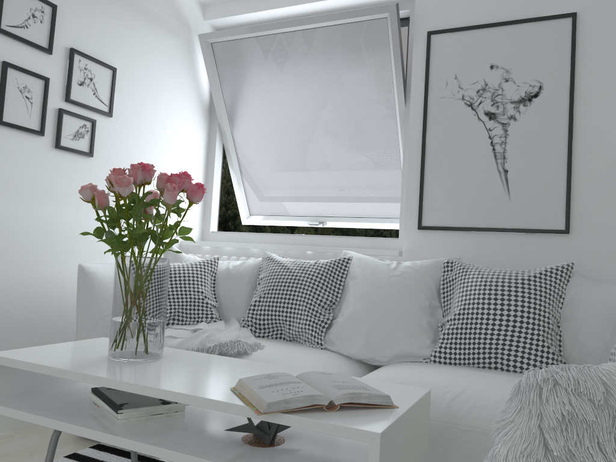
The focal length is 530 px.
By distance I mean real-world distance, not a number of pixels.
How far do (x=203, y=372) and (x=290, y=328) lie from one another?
102 centimetres

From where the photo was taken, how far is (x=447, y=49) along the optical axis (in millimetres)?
2825

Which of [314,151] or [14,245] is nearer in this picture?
[14,245]

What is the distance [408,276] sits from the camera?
237 centimetres

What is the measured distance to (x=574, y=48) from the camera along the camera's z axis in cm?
256

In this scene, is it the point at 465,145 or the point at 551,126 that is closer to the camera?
the point at 551,126

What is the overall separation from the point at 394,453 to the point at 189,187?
955 mm

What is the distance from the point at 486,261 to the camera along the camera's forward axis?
2670 mm

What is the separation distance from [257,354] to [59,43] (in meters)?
1.75

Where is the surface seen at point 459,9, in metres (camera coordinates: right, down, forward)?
(0.80, -1.17, 2.82)

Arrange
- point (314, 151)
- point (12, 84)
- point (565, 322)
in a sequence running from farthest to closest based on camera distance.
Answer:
point (314, 151) → point (12, 84) → point (565, 322)

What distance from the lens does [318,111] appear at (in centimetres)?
332

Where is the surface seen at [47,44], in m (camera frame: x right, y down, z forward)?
(-1.21, -0.86, 2.48)

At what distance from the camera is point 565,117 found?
2.56m

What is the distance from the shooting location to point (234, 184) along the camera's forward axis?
3.79 meters

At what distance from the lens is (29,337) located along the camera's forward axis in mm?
2451

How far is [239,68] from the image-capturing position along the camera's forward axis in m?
3.41

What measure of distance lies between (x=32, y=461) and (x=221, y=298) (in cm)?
107

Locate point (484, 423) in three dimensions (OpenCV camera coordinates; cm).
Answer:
(54, 59, 163)

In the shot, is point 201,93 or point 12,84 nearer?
point 12,84

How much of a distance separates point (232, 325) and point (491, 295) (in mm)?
1209

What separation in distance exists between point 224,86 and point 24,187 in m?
1.53

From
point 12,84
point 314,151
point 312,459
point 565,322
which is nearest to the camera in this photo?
point 312,459
